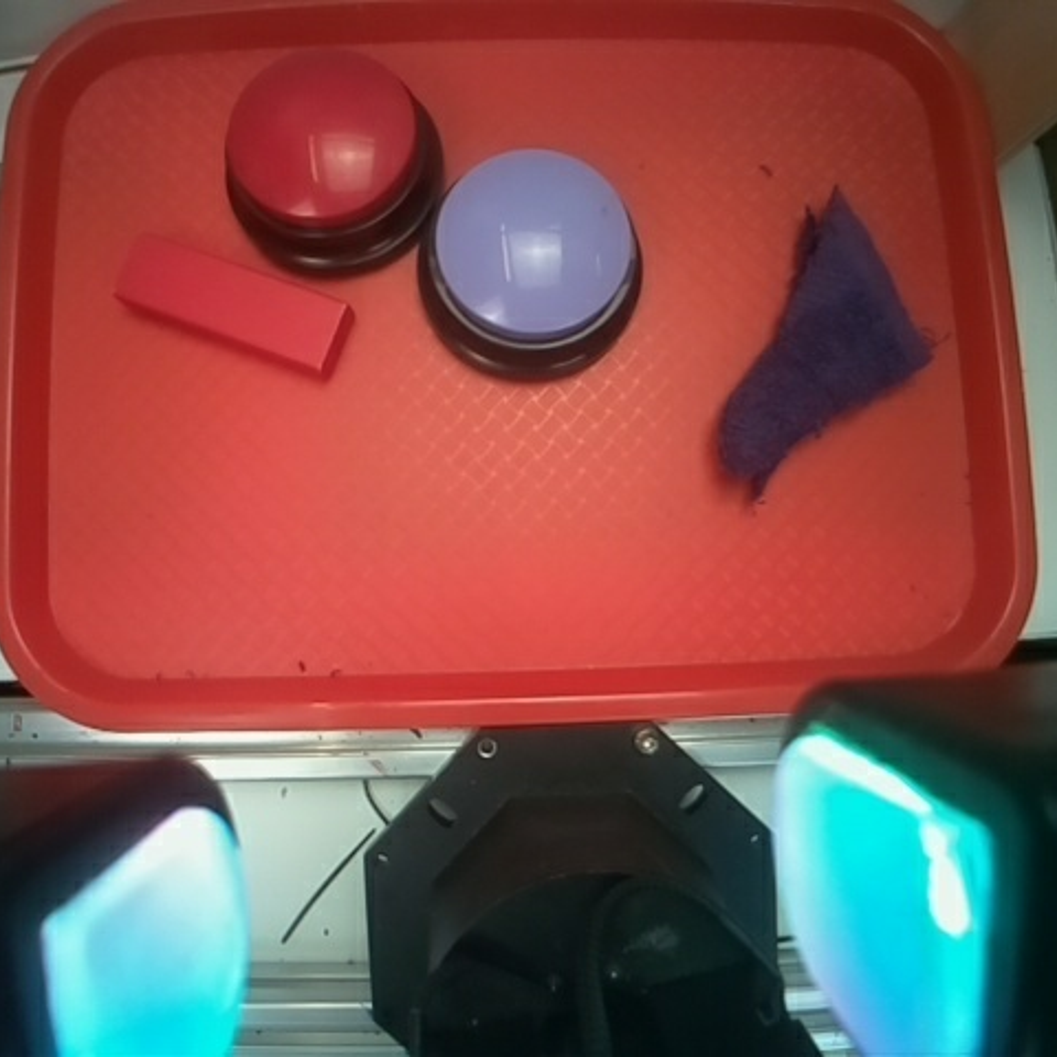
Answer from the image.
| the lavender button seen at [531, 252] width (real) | 7.7 cm |
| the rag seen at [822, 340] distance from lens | 28.1 cm |
